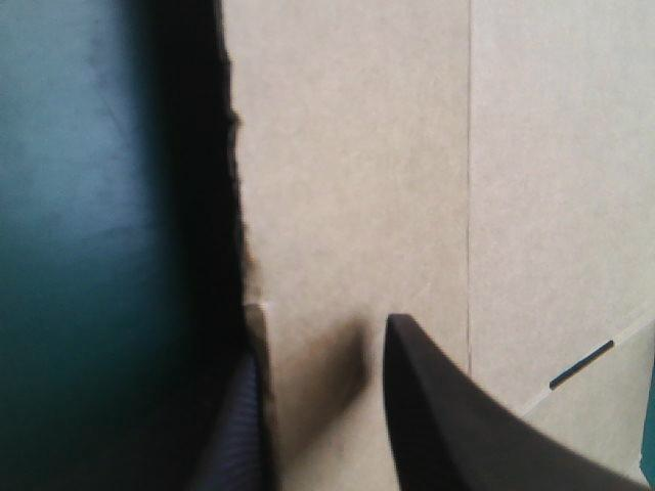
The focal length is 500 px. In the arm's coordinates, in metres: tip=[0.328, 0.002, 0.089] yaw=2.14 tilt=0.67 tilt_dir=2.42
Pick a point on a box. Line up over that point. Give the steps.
Box: pixel (348, 154)
Where the gripper would land: (319, 347)
Offset right in the picture: about 0.013 m
Offset up in the picture: about 0.046 m
Picture right, in the arm's axes = (cos(yaw), sin(yaw)) = (cos(2.14), sin(2.14)) = (-0.539, 0.842)
Picture up, in the arm's axes = (-sin(yaw), cos(yaw)) = (-0.842, -0.539)
Move = offset right * picture right + offset up * picture up = 0.013 * (-0.539, 0.842) + 0.046 * (-0.842, -0.539) = (-0.046, -0.014) m
Goal = tip + move = (0.328, 0.002) + (-0.046, -0.014) = (0.282, -0.012) m
Length of the move = sqrt((-0.046)^2 + (-0.014)^2) = 0.048 m
Already lined up (within 0.02 m)? 0.048 >= 0.02, so no
